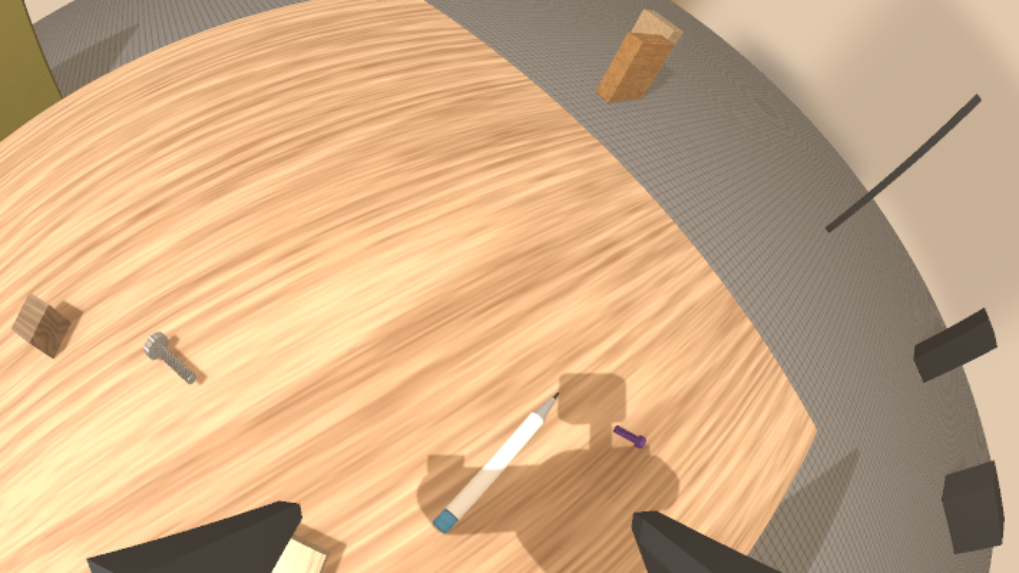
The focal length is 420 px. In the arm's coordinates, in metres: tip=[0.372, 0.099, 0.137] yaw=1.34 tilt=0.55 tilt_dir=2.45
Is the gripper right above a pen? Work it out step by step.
Pen: pixel (492, 469)
Going straight down, the gripper lands at: (420, 515)
Offset right in the picture ≈ 0.041 m
Offset up in the picture ≈ 0.029 m
Picture right, in the arm's axes = (cos(yaw), sin(yaw)) = (cos(1.34), sin(1.34)) = (0.229, 0.973)
Picture up, in the arm's axes = (-sin(yaw), cos(yaw)) = (-0.973, 0.229)
Move = offset right · picture right + offset up · picture up = 0.041 · (0.229, 0.973) + 0.029 · (-0.973, 0.229) = (-0.019, 0.047) m
Goal = tip + move = (0.372, 0.099) + (-0.019, 0.047) = (0.353, 0.146) m
Length of the move = √((-0.019)² + 0.047²) = 0.051 m
Lined up (within 0.02 m)? 0.051 ≥ 0.02, so no
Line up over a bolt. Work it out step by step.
Bolt: pixel (631, 437)
Going straight down, the gripper lands at: (420, 515)
Offset right in the picture ≈ 0.144 m
Offset up in the picture ≈ 0.052 m
Picture right, in the arm's axes = (cos(yaw), sin(yaw)) = (cos(1.34), sin(1.34)) = (0.229, 0.973)
Picture up, in the arm's axes = (-sin(yaw), cos(yaw)) = (-0.973, 0.229)
Move = offset right · picture right + offset up · picture up = 0.144 · (0.229, 0.973) + 0.052 · (-0.973, 0.229) = (-0.018, 0.152) m
Goal = tip + move = (0.372, 0.099) + (-0.018, 0.152) = (0.354, 0.251) m
Length of the move = √((-0.018)² + 0.152²) = 0.153 m
Lined up already (within 0.02 m)? 0.153 ≥ 0.02, so no
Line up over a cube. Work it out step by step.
Cube: pixel (40, 325)
Going straight down, the gripper lands at: (420, 515)
Offset right in the picture ≈ -0.294 m
Offset up in the picture ≈ 0.079 m
Picture right, in the arm's axes = (cos(yaw), sin(yaw)) = (cos(1.34), sin(1.34)) = (0.229, 0.973)
Picture up, in the arm's axes = (-sin(yaw), cos(yaw)) = (-0.973, 0.229)
Move = offset right · picture right + offset up · picture up = -0.294 · (0.229, 0.973) + 0.079 · (-0.973, 0.229) = (-0.144, -0.268) m
Goal = tip + move = (0.372, 0.099) + (-0.144, -0.268) = (0.228, -0.169) m
Length of the move = √((-0.144)² + (-0.268)²) = 0.304 m
Lined up already (within 0.02 m)? 0.304 ≥ 0.02, so no
